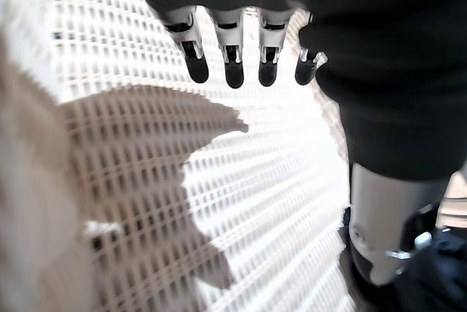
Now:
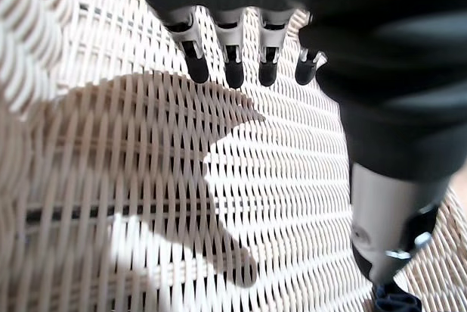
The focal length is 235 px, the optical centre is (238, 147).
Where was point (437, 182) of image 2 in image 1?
on the gripper
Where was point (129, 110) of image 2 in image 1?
[129, 111]
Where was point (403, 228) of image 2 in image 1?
on the gripper
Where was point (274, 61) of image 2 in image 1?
on the gripper
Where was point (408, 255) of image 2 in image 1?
on the gripper
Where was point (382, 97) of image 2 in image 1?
on the gripper
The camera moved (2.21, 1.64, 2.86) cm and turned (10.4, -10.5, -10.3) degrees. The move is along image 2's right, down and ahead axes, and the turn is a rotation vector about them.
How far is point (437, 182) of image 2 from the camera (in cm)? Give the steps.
Same point in image 1: it moves with the camera, so can't triangulate
Estimated depth: about 5.8 cm
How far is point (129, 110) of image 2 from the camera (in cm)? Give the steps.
Same point in image 1: (129, 111)
Lens distortion: small
With the camera's turn undone = (129, 111) rotated by (-10.4, 10.5, 10.3) degrees = (183, 141)
Parallax in x = 183 - 129 = 54 px
Pixels from centre = 183 - 238 = -55 px
Depth = (focal length * move right - pixels from centre * move ahead) / parallax = (235 * 2.21 - (-55) * 2.86) / 54 = (519.35 - (-157.3)) / 54 = 676.65 / 54 = 12.5 cm
